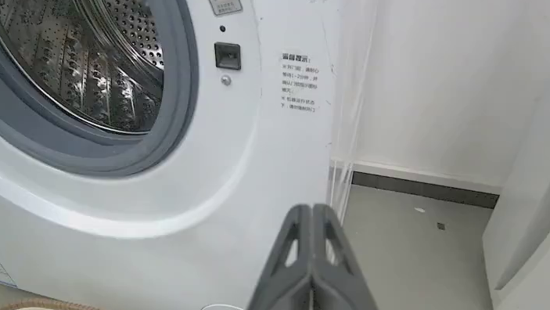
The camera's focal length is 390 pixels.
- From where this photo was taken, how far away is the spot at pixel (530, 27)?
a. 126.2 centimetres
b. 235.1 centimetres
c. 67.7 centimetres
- c
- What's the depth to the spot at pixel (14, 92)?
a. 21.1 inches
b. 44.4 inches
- a
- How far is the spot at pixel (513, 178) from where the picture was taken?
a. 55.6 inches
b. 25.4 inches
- b
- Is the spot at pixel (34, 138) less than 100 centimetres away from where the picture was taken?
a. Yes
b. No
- a
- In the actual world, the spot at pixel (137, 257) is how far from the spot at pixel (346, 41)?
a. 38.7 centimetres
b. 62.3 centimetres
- a
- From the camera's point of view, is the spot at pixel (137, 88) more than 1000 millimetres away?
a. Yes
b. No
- b
